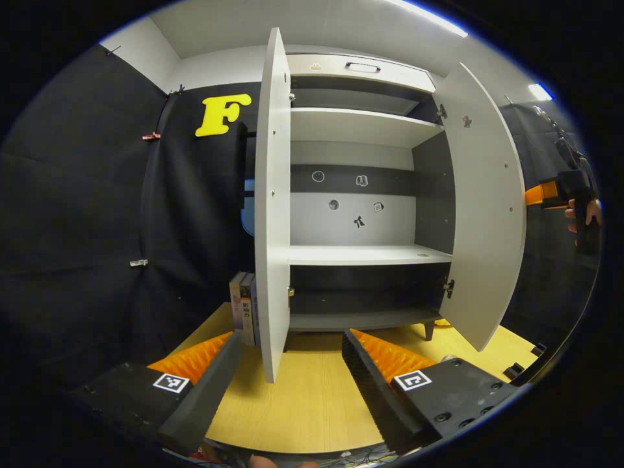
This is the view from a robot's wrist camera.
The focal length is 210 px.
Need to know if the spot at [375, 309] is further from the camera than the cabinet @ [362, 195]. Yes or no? no
